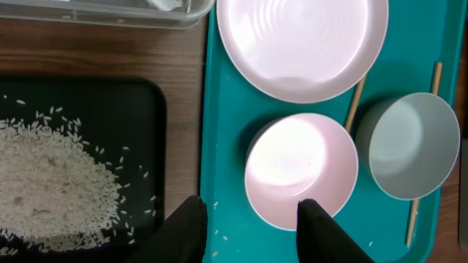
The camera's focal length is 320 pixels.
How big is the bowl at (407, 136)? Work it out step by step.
Real size ≈ 11.3 cm
Edges: (398, 99), (423, 197)
Size in the image = √((423 − 398)² + (197 − 99)²) = 101 px
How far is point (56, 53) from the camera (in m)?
0.29
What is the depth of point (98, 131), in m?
0.31
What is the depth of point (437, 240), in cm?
44.0
